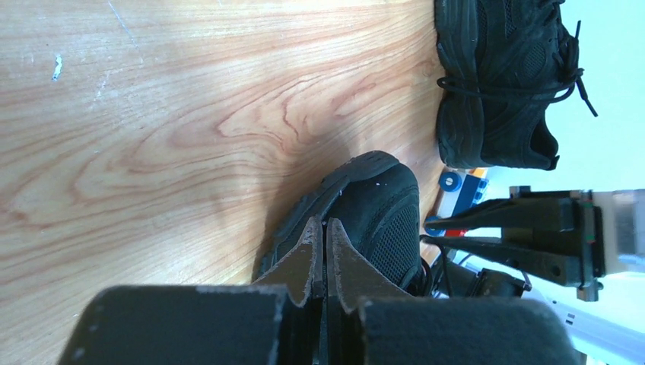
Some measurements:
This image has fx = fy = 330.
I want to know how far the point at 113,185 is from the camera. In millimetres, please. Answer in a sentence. In camera coordinates, the point at 113,185 has a depth of 114 mm.
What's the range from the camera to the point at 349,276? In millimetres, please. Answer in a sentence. The depth at the point at 349,276 is 83 mm.
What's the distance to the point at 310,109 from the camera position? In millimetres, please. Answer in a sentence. Relative to the camera, the point at 310,109 sits at a depth of 184 mm.
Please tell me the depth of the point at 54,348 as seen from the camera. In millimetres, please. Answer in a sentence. In camera coordinates, the point at 54,348 has a depth of 117 mm.
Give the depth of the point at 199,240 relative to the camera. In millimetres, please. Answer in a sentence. The distance between the lens and the point at 199,240 is 153 mm.
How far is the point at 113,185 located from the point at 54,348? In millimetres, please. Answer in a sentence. The point at 54,348 lies at a distance from the point at 113,185 of about 63 mm.
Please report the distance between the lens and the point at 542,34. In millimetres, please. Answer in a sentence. The point at 542,34 appears at a camera distance of 251 mm.
